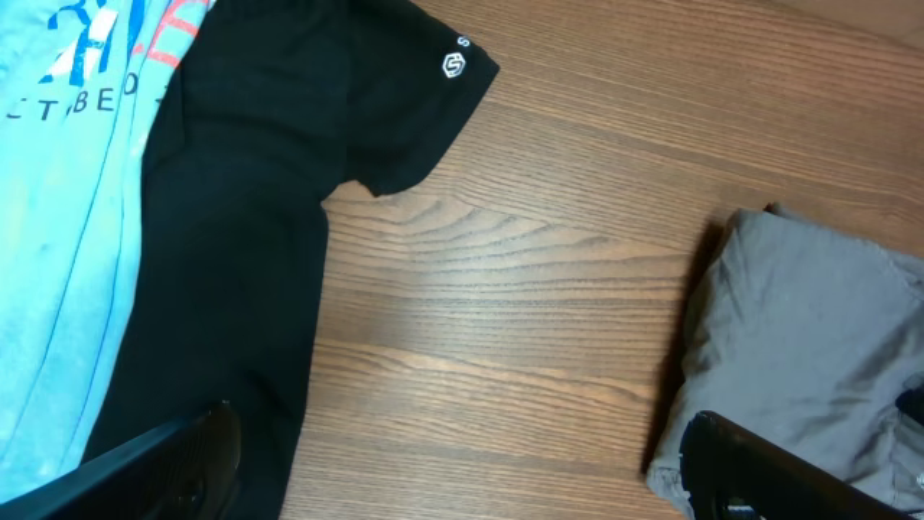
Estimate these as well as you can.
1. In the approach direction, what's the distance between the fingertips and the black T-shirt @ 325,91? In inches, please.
The black T-shirt @ 325,91: 11.4 inches.
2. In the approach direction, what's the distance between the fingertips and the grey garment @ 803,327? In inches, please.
The grey garment @ 803,327: 10.7 inches.
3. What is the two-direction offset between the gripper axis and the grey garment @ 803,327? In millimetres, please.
To line the gripper up with the grey garment @ 803,327 in its own frame, it should move 300 millimetres right and 161 millimetres down.
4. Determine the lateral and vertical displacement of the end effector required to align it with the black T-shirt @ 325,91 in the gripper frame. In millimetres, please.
Aligning the claw with the black T-shirt @ 325,91 in gripper coordinates takes 101 millimetres left and 33 millimetres up.
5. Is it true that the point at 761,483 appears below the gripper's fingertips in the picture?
Yes.
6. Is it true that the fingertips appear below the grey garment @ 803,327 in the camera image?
Yes.
